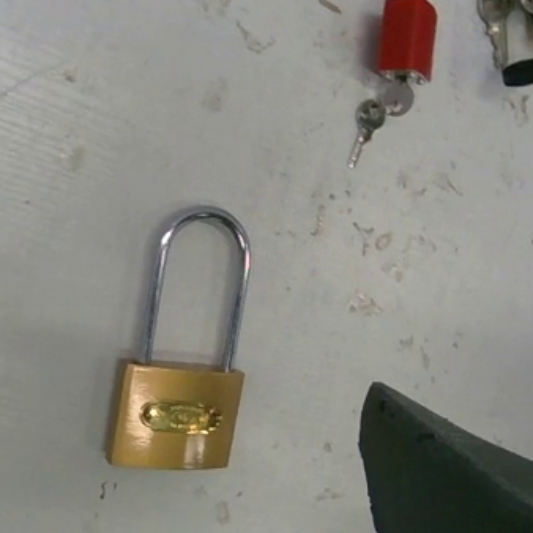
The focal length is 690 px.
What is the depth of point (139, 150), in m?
0.284
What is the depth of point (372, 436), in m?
0.138
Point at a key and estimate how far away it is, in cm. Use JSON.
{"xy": [495, 3], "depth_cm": 33.2}
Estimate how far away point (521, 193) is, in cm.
36.2
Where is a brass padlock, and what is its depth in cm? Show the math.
Position in the image: (175, 413)
Edges: (166, 468), (212, 207)
Span in pixels = √((212 - 166)² + (468 - 207)²) = 265 px
Physical span ≈ 11.6 cm
Depth = focal length × physical span / span in pixels = 690 × 11.6 / 265 = 30.2 cm
